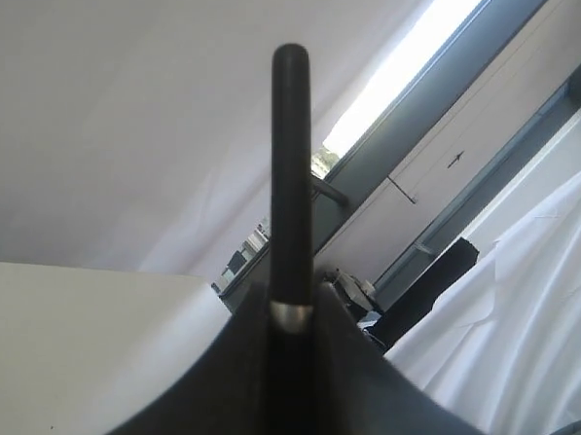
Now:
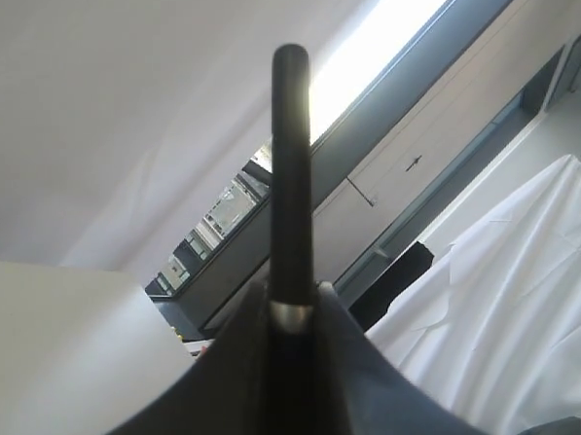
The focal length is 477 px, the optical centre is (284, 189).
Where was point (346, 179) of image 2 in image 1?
[388, 178]
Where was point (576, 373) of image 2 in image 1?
out of view
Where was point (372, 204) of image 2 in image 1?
[414, 202]
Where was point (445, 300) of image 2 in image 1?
[491, 296]
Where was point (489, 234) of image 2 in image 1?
[534, 229]
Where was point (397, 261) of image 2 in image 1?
[441, 257]
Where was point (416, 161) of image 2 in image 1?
[457, 157]
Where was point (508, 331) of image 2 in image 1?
[556, 326]
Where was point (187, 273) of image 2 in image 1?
[233, 276]
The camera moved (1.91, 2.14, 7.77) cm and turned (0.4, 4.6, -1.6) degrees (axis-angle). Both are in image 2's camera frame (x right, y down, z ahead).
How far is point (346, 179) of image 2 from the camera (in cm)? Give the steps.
In image 1: (388, 178)
Lens distortion: small
With the camera's turn undone = (388, 178) rotated by (-0.4, -4.6, 1.6) degrees = (349, 184)
Parallax in y = 184 − 179 = 5 px, too small to triangulate
Estimated depth ≈ 225.1 cm
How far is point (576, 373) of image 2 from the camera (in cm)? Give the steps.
In image 1: out of view, so can't triangulate
Estimated depth ≈ 175.3 cm
